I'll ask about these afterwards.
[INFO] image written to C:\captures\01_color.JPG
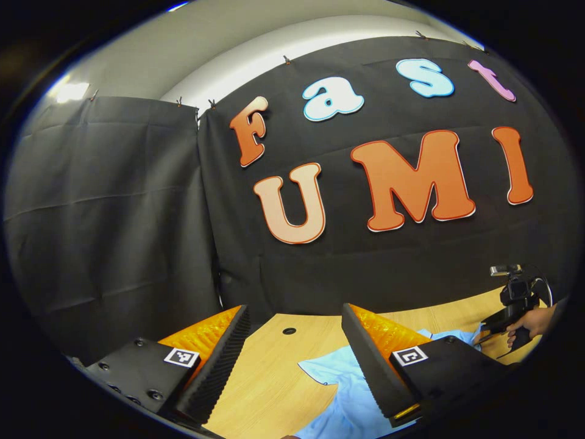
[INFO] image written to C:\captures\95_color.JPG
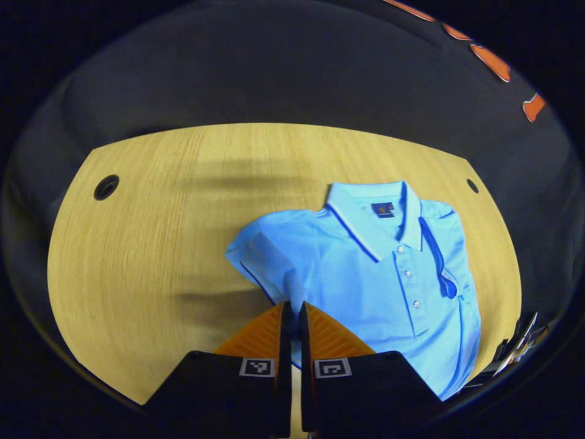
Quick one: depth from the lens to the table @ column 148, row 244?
19.1 centimetres.
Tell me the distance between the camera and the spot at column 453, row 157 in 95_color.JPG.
44.5 centimetres.
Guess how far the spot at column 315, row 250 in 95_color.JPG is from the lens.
22.1 centimetres.
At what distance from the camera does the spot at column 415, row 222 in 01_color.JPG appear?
53.5 centimetres.
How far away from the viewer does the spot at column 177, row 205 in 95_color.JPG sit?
22.6 centimetres.
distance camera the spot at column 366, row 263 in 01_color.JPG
63.7 centimetres.
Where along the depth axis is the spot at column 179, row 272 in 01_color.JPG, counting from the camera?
79.4 centimetres.
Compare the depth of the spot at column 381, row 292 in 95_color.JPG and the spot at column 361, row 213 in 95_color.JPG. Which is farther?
The spot at column 361, row 213 in 95_color.JPG.
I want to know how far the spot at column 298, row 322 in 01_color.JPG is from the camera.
73.9 centimetres.
